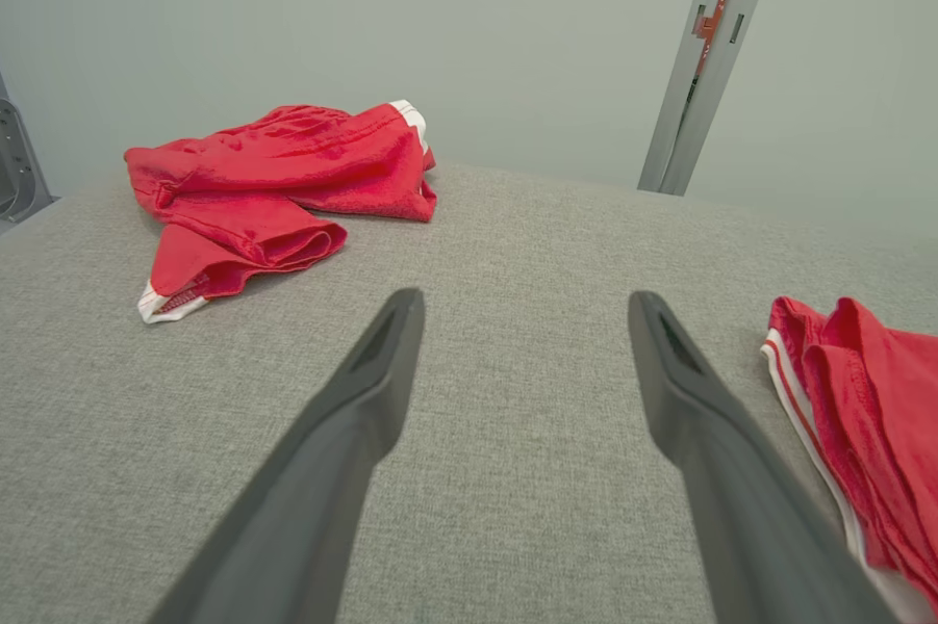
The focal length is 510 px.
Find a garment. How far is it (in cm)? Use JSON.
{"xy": [225, 184], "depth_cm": 29.7}
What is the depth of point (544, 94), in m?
0.704
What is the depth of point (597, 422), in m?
0.224
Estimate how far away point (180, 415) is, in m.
0.202
